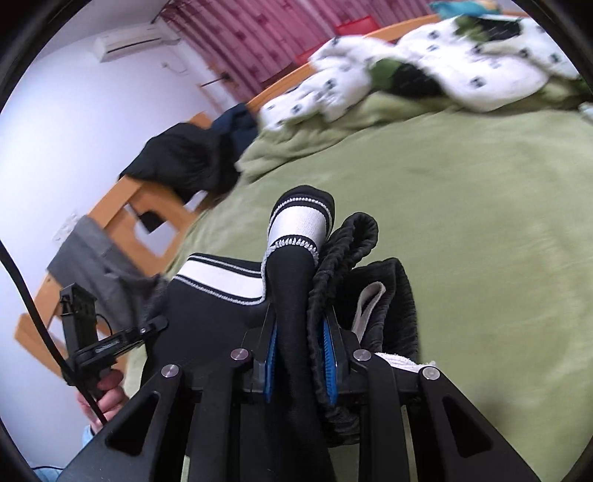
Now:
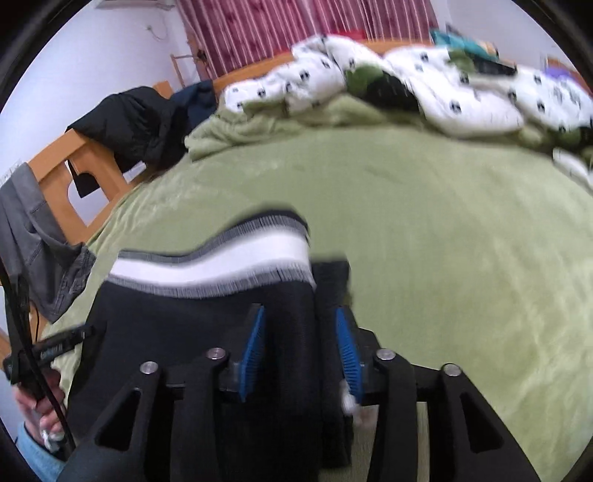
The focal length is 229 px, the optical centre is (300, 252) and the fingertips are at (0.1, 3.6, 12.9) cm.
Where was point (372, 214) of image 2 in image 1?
[418, 215]
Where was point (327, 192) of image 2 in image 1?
[376, 199]
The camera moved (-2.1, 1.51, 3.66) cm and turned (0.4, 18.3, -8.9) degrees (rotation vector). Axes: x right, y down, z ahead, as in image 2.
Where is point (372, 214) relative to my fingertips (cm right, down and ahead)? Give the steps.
Same point in image 1: (418, 215)
Lens distortion: too large to triangulate
Estimated depth ~ 26.9 cm
Right of the camera ~ 8.8 cm
Down from the camera ~ -4.6 cm
Offset = (right, down, depth) - fingertips = (8.8, -4.6, 26.9) - (0.1, 3.6, 12.9) = (8.7, -8.2, 14.0) cm
Between the fingers? no
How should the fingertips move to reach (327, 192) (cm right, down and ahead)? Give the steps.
Same point in image 1: (376, 199)
Lens distortion: too large to triangulate
Estimated depth ~ 32.6 cm
Right of the camera ~ 3.8 cm
Down from the camera ~ -8.7 cm
Offset = (right, down, depth) - fingertips = (3.8, -8.7, 32.6) - (0.1, 3.6, 12.9) = (3.7, -12.3, 19.7) cm
Between the fingers? no
